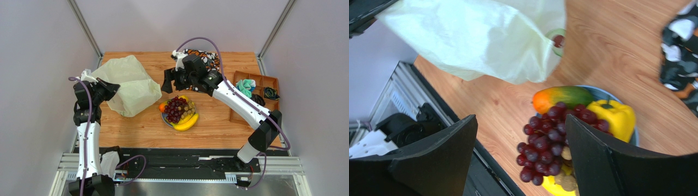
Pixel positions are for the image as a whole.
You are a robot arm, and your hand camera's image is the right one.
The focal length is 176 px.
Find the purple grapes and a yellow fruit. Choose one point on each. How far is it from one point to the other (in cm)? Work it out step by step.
Purple grapes: pixel (546, 143), depth ≈ 26.5 cm
Yellow fruit: pixel (613, 116), depth ≈ 27.3 cm
Offset across the image ≈ 11.4 cm
Depth offset = 27.3 − 26.5 = 0.8 cm
Total distance = √(offset across the image² + depth offset²) = √(11.4² + 0.8²) = 11.4 cm
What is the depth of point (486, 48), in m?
0.235
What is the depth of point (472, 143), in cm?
13.3
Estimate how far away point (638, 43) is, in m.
0.335
